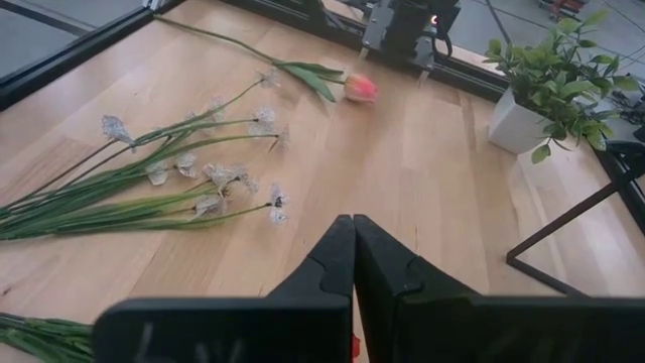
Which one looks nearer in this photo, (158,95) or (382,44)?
(158,95)

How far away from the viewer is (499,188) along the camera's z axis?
1.321ft

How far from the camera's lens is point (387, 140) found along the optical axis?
40.7cm

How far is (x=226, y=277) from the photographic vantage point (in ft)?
0.795

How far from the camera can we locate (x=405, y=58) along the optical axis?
530mm

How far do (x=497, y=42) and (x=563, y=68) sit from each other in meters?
0.091

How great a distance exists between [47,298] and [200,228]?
102 mm

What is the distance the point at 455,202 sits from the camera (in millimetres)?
365

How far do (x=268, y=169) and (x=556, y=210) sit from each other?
1.173 ft

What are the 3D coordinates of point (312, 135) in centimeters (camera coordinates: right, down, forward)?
(-1.1, -5.0, 37.6)

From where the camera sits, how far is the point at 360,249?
0.086 metres

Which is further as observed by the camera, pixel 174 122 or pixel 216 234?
pixel 174 122

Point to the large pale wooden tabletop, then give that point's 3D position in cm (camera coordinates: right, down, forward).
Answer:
[423,192], at (11.3, 1.4, 36.3)

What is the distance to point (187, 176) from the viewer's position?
0.288 m

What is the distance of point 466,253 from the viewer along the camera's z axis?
320 mm

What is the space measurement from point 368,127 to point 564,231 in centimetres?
26.2

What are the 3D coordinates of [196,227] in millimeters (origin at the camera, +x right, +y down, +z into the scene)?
(-101, 38, 261)
